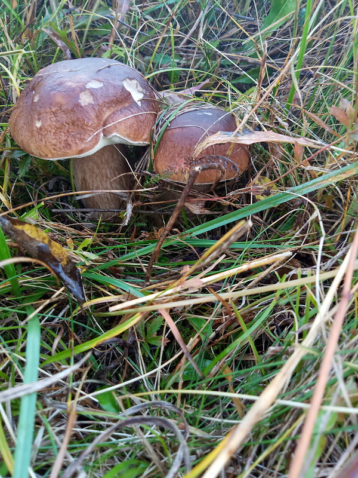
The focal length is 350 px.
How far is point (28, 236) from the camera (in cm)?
19.6
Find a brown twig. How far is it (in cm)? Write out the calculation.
Location: (176, 212)
Opposite edges: (145, 279), (203, 164)
Size in pixels = √((203 − 145)² + (279 − 164)²) = 129 px
True size ≈ 7.1 cm
Depth = focal length × true size / size in pixels = 350 × 7.1 / 129 = 19.3 cm
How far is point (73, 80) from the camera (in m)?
0.250
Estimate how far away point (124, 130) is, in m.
0.255
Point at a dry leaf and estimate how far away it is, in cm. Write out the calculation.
Location: (252, 139)
Opposite edges: (196, 147), (322, 143)
Size in pixels = √((322 − 196)² + (147 − 143)²) = 126 px
True size ≈ 8.9 cm
Depth = focal length × true size / size in pixels = 350 × 8.9 / 126 = 24.7 cm
